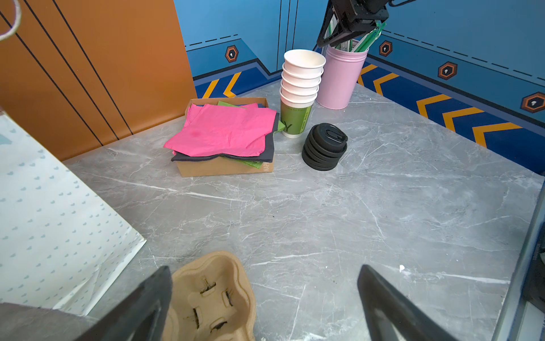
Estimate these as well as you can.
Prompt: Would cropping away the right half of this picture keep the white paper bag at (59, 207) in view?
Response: yes

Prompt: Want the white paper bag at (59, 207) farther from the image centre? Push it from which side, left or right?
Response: right

